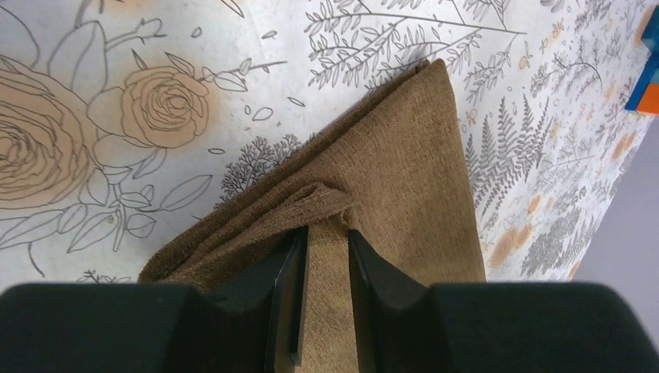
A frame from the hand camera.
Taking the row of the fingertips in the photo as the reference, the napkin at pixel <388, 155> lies above it.
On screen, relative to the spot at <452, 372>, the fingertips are higher.
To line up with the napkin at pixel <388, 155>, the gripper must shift right.
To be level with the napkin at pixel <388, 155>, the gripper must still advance 3.5 centimeters.
